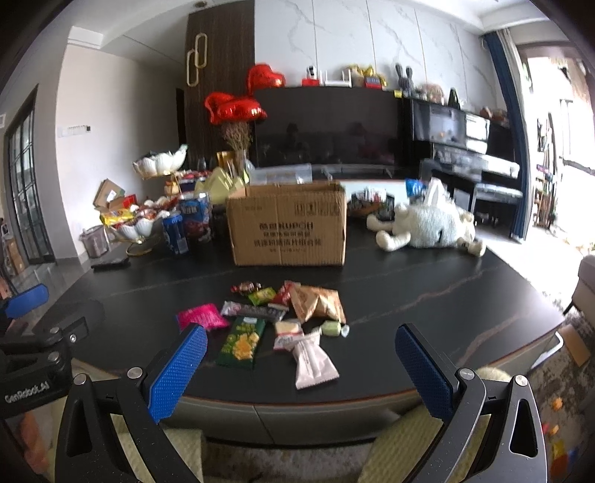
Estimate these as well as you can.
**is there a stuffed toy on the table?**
Yes, a pale plush toy is lying on the right side of the table.

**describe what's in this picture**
A wide-angle view of a living room from a robot, with a dark table holding snack packets, a cardboard box, a plush toy and other clutter, and a TV against the far wall.

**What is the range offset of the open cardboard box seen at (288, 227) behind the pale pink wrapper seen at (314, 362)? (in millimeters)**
189

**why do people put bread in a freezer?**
Freezing bread slows mold and staling, so it keeps much longer.

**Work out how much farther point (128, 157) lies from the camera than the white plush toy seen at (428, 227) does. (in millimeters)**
1596

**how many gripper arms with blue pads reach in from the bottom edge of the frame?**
Two.

